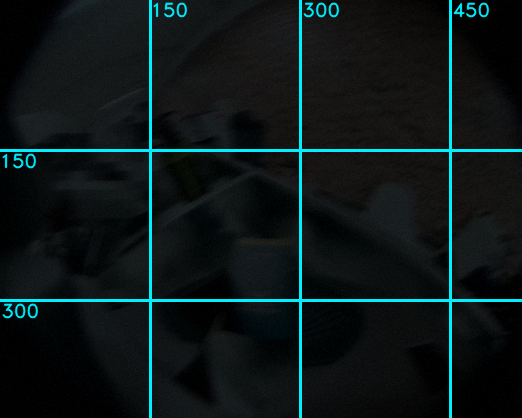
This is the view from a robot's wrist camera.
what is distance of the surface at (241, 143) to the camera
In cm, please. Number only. 151
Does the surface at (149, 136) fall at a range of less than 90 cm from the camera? No
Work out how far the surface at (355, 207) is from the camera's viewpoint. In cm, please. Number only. 158
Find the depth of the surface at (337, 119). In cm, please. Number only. 110
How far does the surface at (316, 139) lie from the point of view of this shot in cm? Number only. 142
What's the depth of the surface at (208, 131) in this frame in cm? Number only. 231
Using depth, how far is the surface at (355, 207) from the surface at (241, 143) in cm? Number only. 190
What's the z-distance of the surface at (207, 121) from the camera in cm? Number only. 218
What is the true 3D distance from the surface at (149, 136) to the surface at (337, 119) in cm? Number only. 289
